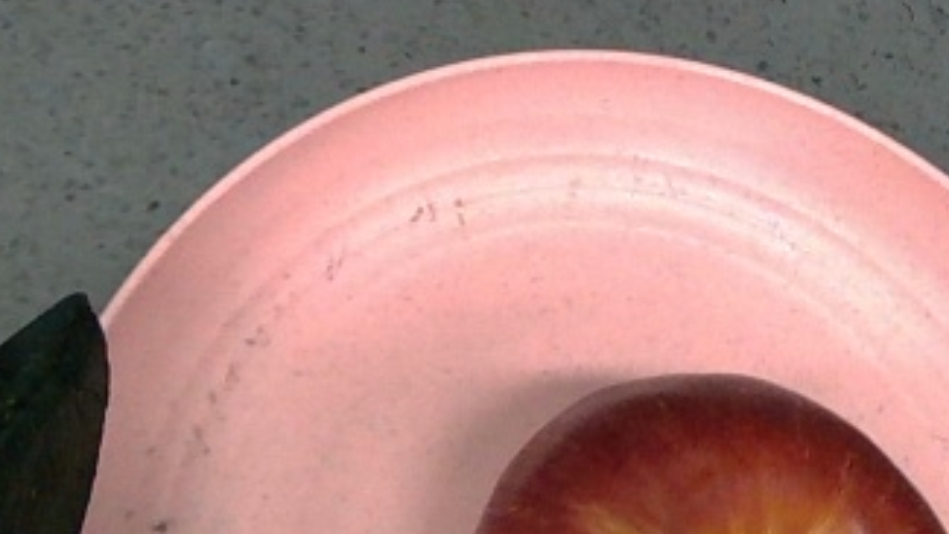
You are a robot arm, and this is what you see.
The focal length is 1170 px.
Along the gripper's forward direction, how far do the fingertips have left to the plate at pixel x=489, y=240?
approximately 13.6 cm
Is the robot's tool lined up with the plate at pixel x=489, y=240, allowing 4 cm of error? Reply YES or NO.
NO
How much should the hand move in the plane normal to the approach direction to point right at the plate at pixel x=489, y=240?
left 0.6 cm / down 8.5 cm
